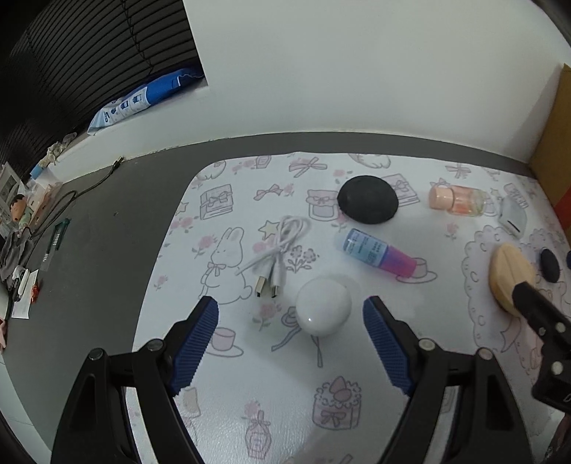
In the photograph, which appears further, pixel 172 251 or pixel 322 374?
pixel 172 251

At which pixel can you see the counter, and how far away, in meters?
[359,418], 0.101 meters

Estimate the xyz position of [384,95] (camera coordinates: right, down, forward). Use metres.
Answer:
(0.114, -0.161, 0.213)

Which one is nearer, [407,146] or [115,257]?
[115,257]

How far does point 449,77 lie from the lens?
163 mm

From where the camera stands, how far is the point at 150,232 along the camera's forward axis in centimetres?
21.6

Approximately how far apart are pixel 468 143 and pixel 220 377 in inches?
15.68

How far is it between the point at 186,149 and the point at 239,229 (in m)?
0.190

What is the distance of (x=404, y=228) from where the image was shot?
174mm

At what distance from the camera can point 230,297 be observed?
16.3cm

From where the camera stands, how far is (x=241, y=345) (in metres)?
0.141

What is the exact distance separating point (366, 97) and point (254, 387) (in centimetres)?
30.2

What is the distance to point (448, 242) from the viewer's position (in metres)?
0.159

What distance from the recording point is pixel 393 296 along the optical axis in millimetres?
144

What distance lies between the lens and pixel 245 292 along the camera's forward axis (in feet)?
0.536

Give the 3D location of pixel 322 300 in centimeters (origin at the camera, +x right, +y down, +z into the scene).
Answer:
(2.1, 4.0, 12.6)

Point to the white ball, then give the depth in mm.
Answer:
(323, 307), 124 mm

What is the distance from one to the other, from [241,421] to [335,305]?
103 mm
